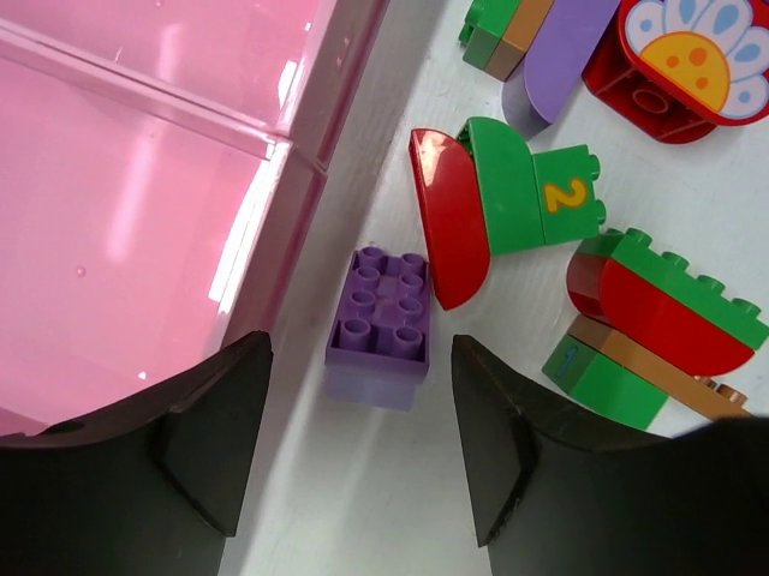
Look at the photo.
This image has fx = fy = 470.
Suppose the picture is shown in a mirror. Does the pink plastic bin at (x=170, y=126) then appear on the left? No.
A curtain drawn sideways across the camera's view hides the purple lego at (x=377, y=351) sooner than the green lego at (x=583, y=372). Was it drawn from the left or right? Left.
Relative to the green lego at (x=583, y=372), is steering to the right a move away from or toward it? Toward.
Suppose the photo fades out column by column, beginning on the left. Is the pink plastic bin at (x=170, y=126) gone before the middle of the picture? Yes.
